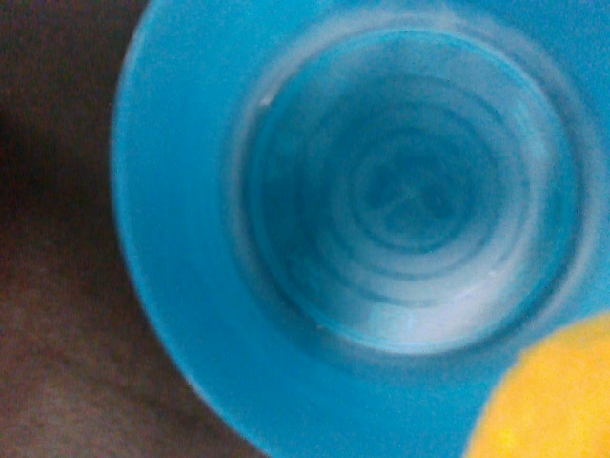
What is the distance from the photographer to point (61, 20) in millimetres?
151

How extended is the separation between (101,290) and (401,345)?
7.9 centimetres

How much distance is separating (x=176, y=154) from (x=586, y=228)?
0.330 feet

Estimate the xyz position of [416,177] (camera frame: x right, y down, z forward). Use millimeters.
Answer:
(28, -13, 148)

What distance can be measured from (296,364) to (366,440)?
0.079 feet

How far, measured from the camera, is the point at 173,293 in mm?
113

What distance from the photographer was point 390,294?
148mm

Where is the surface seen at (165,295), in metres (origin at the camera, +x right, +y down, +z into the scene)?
(-0.027, 0.012, 0.110)

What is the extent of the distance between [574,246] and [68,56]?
0.450ft

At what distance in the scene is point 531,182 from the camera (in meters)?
0.15

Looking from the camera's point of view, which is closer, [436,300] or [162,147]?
[162,147]

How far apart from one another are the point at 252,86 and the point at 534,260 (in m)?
0.08

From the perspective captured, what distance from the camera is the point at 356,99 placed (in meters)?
0.15

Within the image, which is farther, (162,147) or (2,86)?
(2,86)

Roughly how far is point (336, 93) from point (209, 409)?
0.09 m

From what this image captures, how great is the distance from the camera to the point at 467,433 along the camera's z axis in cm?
12.5

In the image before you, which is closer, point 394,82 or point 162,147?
point 162,147

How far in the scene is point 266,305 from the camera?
0.14 meters

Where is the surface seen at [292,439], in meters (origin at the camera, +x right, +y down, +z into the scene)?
(-0.003, 0.039, 0.109)

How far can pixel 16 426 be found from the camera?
0.15m

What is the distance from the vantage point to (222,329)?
0.12m
